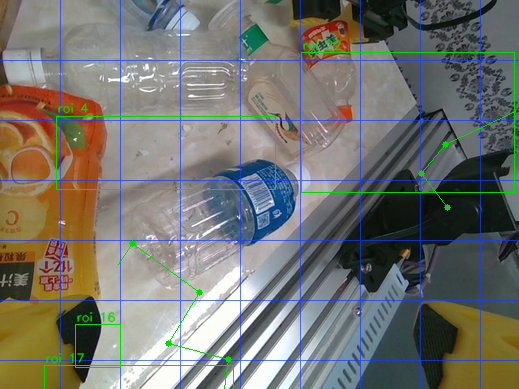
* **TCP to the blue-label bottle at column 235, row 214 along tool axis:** 15 centimetres.
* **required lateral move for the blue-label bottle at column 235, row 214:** Left.
